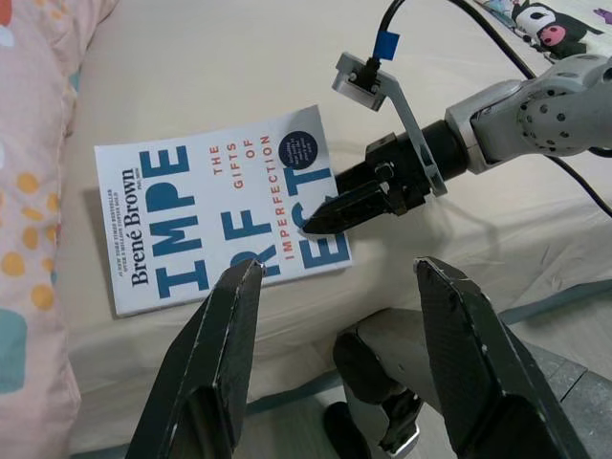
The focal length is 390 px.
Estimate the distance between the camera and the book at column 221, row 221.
31.5 centimetres

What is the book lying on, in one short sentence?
The book is lying on a cream-coloured sheet.

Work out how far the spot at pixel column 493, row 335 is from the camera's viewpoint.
7.6 centimetres

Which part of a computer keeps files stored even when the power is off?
The storage drive

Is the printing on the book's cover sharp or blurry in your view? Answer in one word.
Sharp

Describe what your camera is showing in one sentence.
A paperback lies on a pale sheet beside pink patterned fabric, with another robot arm's gripper reaching over its cover and your own black gripper fingers in the foreground.

